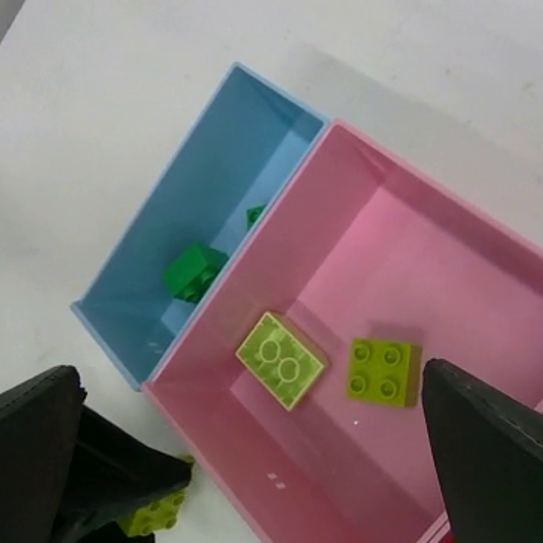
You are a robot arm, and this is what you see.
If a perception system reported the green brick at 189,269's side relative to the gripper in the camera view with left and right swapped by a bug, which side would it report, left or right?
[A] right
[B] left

A

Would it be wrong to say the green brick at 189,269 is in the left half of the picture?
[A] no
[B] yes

A

